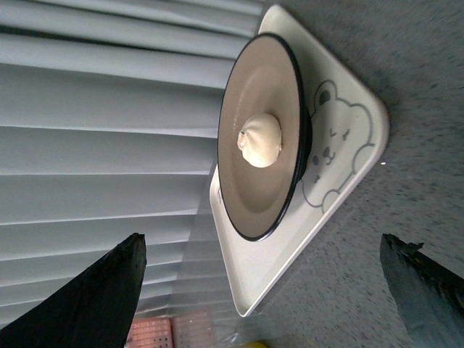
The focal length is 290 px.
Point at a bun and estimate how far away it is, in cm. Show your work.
Location: (261, 140)
Endpoints: (237, 140), (281, 140)
Size in the image = 281 - 237 = 44 px
Real size ≈ 4.8 cm
Distance from the camera = focal length × real size / size in the image = 290 × 4.8 / 44 = 31.6 cm
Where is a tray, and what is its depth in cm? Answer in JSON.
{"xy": [243, 283], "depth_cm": 45.3}
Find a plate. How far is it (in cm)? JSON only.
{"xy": [246, 195], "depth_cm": 37.3}
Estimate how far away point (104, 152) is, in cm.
56.9
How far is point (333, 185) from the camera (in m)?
0.25
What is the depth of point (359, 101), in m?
0.23
